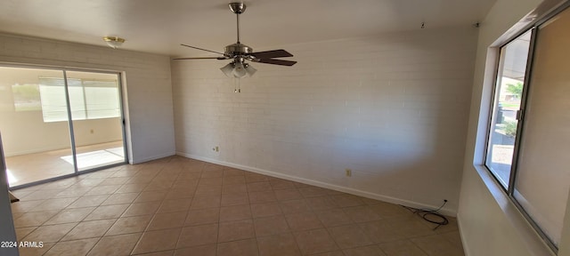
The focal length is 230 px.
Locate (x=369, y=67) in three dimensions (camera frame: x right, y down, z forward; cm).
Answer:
(119, -86, 328)

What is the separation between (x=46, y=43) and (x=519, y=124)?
5.97m

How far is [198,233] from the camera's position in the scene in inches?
104

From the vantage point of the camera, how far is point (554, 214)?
3.77 ft

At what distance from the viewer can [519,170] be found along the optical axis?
152cm

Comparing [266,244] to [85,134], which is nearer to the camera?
[266,244]

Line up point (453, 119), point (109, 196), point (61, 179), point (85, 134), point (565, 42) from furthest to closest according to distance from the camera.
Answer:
1. point (85, 134)
2. point (61, 179)
3. point (109, 196)
4. point (453, 119)
5. point (565, 42)

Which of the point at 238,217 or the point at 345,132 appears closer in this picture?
the point at 238,217

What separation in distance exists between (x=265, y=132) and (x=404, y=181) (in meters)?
2.43

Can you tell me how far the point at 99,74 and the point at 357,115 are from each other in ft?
16.8

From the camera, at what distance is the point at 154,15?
2.46 metres

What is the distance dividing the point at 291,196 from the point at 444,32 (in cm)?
297

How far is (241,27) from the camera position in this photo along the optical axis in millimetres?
2889

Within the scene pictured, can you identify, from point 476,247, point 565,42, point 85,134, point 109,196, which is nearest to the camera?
point 565,42

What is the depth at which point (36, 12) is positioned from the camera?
7.84 ft

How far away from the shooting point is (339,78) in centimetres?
352

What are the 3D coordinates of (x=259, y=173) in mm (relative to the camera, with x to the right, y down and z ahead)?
(-500, 903, 4586)

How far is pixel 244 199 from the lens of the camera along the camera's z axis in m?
3.50

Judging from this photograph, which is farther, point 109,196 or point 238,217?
point 109,196

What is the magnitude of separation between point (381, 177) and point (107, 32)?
433 centimetres

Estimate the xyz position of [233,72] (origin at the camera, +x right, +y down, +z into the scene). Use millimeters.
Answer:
(-506, -550, 2303)

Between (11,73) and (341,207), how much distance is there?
6.92 m

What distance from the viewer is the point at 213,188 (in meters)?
3.92
